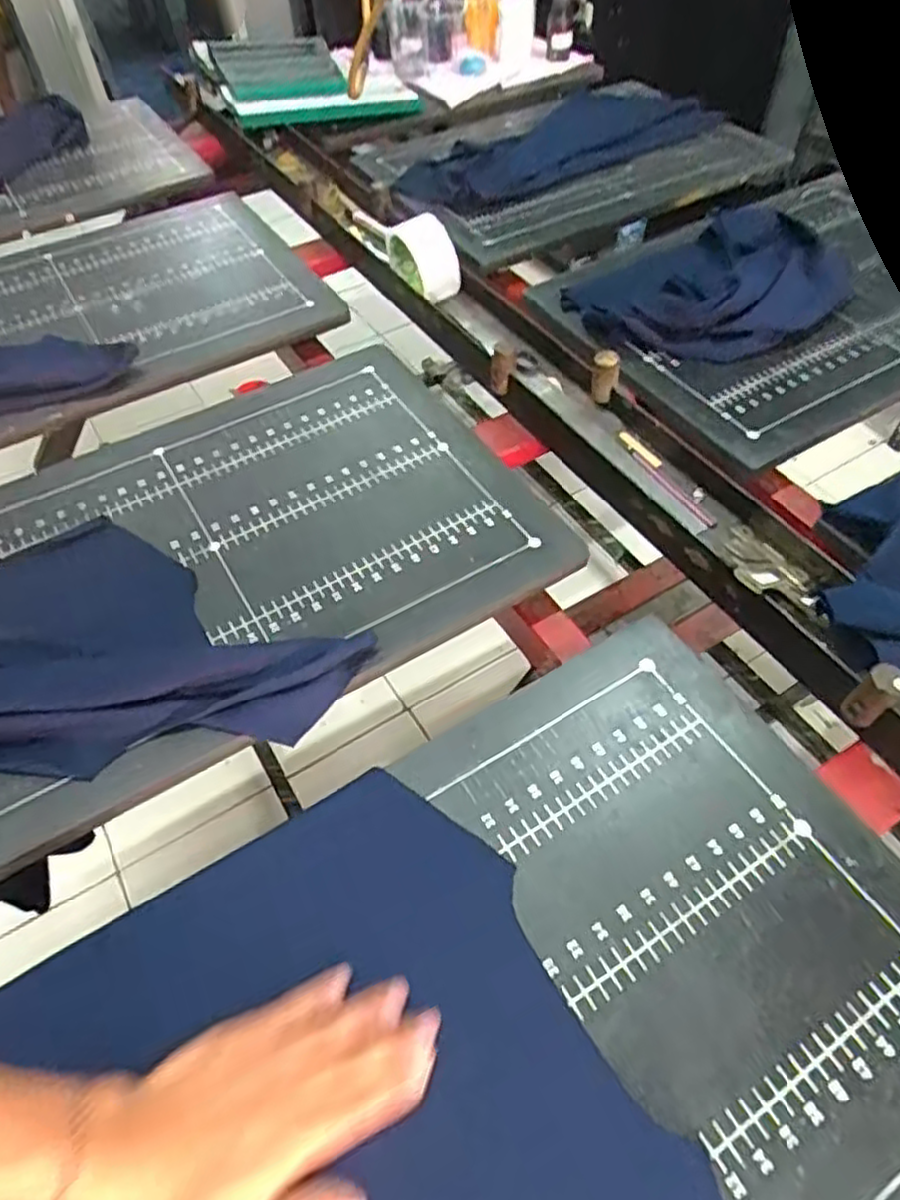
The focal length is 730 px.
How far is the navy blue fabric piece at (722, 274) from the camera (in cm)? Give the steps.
Edge pixels: (611, 347), (829, 245)
Physical span ≈ 29.0 cm
Span in pixels = √((829 − 611)² + (347 − 245)²) = 241 px
Distance from the camera = focal length × physical span ÷ span in pixels = 730 × 29.0 ÷ 241 = 87.8 cm
